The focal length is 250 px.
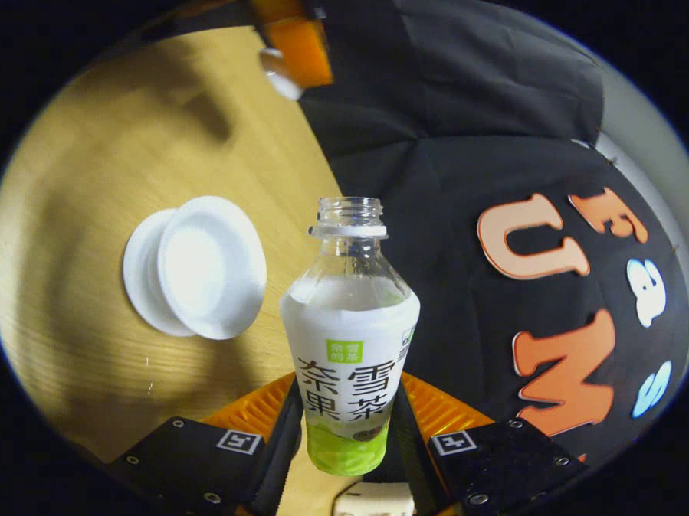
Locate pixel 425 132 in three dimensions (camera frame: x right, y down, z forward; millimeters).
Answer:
(242, -431, 622)

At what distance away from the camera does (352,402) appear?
3.40 inches

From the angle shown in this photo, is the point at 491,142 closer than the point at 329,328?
No

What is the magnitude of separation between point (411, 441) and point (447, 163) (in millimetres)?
683

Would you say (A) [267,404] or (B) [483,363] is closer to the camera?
(A) [267,404]

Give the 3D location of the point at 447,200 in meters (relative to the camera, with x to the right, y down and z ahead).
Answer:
(0.263, -0.167, 0.573)

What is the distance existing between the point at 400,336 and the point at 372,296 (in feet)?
0.065

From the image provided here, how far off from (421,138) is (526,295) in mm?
558

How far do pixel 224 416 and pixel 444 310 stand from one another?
545mm

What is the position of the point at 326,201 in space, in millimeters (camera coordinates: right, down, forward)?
(-7, -25, 93)

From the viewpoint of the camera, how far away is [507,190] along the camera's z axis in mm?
501

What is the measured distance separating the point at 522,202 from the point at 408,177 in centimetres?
31.8

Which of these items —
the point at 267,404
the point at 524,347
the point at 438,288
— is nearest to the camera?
the point at 267,404

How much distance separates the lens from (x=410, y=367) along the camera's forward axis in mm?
516

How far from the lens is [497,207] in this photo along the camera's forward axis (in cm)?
51.2

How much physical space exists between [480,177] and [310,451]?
2.239ft

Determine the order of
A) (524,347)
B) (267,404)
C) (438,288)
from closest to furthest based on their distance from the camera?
(267,404) → (524,347) → (438,288)

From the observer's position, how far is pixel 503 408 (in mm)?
348

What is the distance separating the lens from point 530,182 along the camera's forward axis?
18.67 inches

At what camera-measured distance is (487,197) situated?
52.5 centimetres

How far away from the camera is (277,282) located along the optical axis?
0.872 ft

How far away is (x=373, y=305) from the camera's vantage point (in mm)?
81

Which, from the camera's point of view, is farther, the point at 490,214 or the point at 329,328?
the point at 490,214
